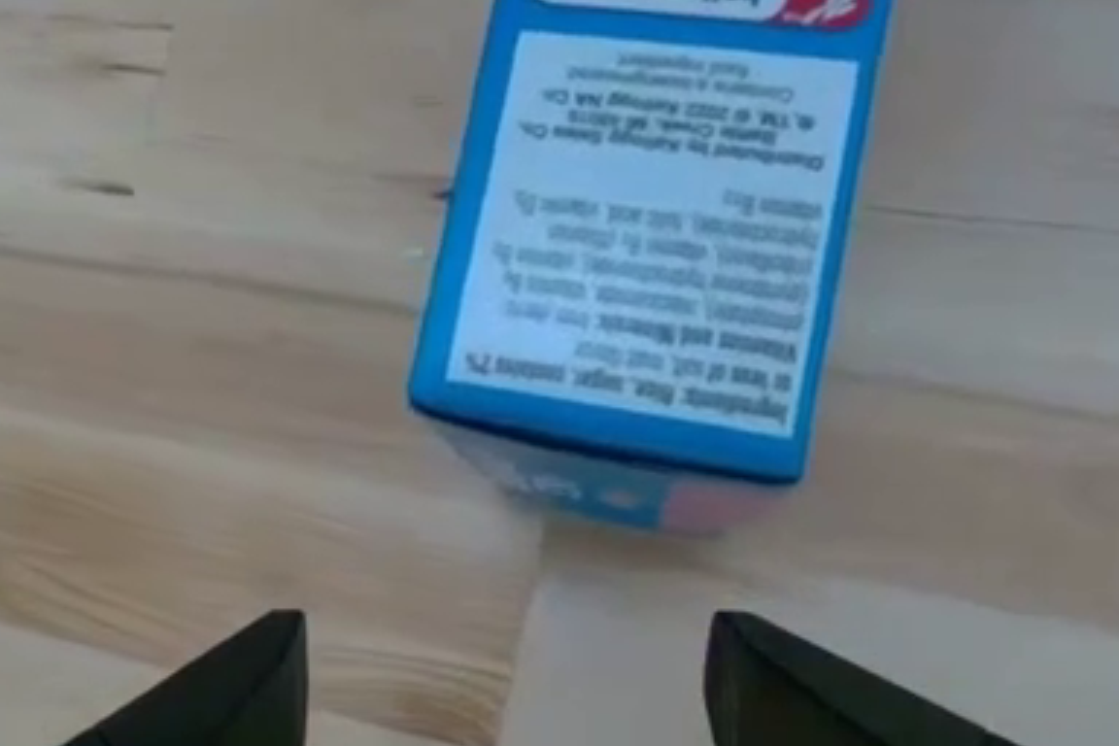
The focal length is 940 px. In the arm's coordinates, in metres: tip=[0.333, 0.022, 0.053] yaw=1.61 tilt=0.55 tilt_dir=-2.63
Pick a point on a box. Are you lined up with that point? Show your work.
Box: at (625, 330)
Where the gripper would land: (576, 638)
Error right in the picture ≈ 0.013 m
Error up in the picture ≈ 0.036 m
Picture right, in the arm's axes = (cos(yaw), sin(yaw)) = (cos(1.61), sin(1.61)) = (-0.039, 0.999)
Picture up, in the arm's axes = (-sin(yaw), cos(yaw)) = (-0.999, -0.039)
Move = error right × picture right + error up × picture up = 0.013 × (-0.039, 0.999) + 0.036 × (-0.999, -0.039) = (-0.036, 0.012) m
New position = tip + move = (0.333, 0.022) + (-0.036, 0.012) = (0.297, 0.034) m
Distance to move = √((-0.036)² + 0.012²) = 0.038 m
Lined up (within 0.02 m)? 0.038 ≥ 0.02, so no
